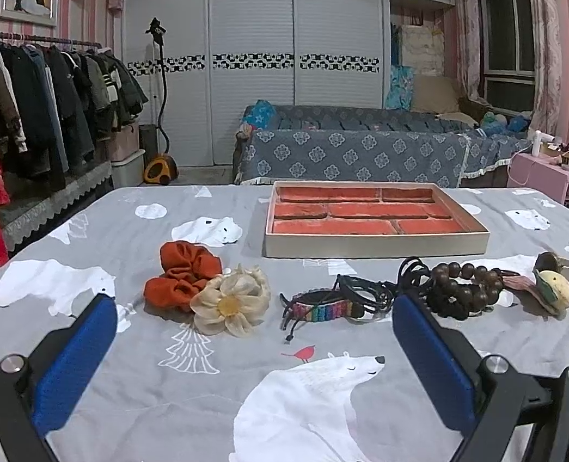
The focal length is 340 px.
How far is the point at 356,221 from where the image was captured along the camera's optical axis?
0.555 m

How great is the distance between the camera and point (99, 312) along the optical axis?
0.094 meters

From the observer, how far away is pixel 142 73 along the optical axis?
3.189 m

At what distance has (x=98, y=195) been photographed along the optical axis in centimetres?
227.8

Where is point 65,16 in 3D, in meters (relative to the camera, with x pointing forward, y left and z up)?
(1.925, 1.813, 1.766)

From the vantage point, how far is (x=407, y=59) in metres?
3.365

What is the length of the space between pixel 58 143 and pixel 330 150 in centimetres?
146.0

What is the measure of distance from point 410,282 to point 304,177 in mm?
1416

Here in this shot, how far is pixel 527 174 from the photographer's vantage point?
1.624 m

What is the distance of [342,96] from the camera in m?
3.465

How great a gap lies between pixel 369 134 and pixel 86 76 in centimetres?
183.3

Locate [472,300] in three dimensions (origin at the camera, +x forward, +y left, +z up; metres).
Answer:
(0.316, -0.204, -0.079)

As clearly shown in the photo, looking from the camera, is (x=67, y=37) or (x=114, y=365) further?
(x=67, y=37)

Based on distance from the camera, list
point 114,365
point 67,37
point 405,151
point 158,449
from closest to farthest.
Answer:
1. point 158,449
2. point 114,365
3. point 405,151
4. point 67,37

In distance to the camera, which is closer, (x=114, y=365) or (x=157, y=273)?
(x=114, y=365)

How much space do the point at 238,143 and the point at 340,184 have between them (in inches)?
85.94

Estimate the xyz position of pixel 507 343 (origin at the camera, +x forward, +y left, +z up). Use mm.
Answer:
(269, -225, -118)

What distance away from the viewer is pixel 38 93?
1.234 m

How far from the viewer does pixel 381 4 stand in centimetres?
301.0

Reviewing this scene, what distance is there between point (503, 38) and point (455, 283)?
3718 mm

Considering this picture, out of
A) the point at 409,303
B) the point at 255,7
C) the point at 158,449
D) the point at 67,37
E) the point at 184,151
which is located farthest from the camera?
the point at 184,151

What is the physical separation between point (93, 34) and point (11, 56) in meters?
1.947

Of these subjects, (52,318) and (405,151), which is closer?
(52,318)
